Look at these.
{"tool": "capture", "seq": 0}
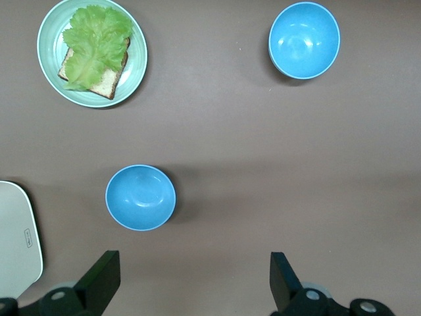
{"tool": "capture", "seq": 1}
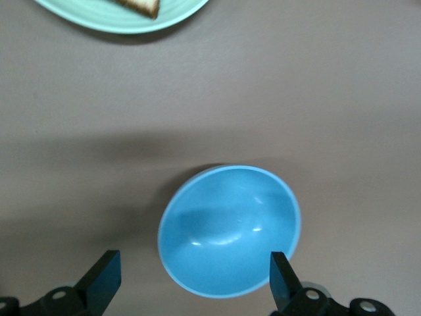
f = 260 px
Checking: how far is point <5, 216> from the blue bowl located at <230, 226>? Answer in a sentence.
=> The distance is about 220 millimeters.
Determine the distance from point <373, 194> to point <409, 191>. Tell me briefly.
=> 59 millimeters or so.
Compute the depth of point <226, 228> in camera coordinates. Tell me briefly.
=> Roughly 280 millimeters from the viewpoint.
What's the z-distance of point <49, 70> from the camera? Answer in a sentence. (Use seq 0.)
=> Point <49, 70> sits about 476 millimeters away.
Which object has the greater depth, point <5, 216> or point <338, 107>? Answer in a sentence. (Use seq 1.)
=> Point <338, 107> is the farther one.
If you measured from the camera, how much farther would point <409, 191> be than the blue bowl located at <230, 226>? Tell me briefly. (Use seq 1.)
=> 64 millimeters behind.
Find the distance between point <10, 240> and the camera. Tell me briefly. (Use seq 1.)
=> Looks like 244 millimeters.
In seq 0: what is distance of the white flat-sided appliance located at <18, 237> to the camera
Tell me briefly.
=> Looks like 481 millimeters.
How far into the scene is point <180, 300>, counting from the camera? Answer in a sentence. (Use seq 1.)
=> Its depth is about 303 millimeters.
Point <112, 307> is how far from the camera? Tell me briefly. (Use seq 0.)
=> 588 millimeters.
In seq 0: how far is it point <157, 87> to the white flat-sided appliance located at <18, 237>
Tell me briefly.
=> Around 393 millimeters.
